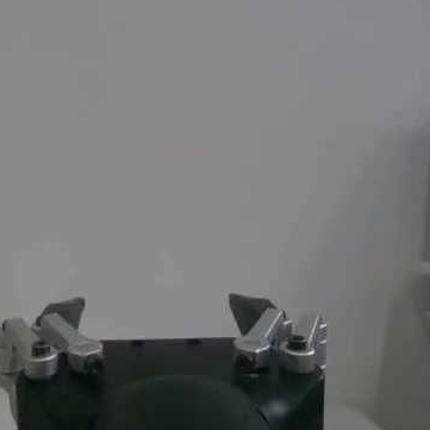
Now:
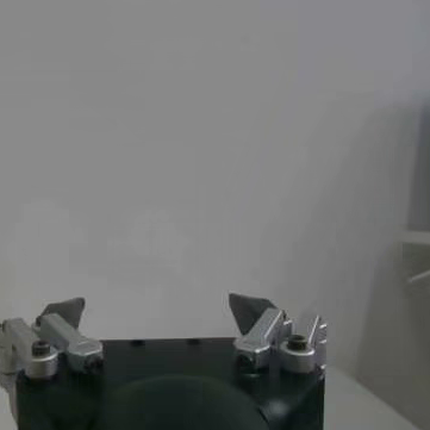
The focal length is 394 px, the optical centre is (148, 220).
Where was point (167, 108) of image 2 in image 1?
[169, 141]
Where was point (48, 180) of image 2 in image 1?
[48, 216]
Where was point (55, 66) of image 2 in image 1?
[55, 101]
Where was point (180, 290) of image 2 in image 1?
[186, 327]
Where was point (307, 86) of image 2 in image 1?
[313, 114]
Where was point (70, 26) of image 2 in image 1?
[70, 61]
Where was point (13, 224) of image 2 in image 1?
[13, 262]
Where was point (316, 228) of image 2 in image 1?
[326, 260]
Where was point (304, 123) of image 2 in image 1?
[310, 152]
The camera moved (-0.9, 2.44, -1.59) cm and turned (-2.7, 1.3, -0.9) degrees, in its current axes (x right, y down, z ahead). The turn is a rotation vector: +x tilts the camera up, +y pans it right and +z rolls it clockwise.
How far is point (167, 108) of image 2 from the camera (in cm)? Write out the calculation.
Match in image 1: (169, 141)
Lens distortion: small
Without the rotation = (169, 141) rotated by (2.7, -1.3, 0.9) degrees = (162, 122)
Parallax in y = 122 - 108 = 14 px
Pixels from centre = 122 - 220 = -98 px
Depth = (focal length · move down - pixels from centre · move ahead) / parallax = (394 · 2.44 - (-98) · (-1.59)) / 14 = (961.36 - 155.82) / 14 = 805.54 / 14 = 57.5 cm
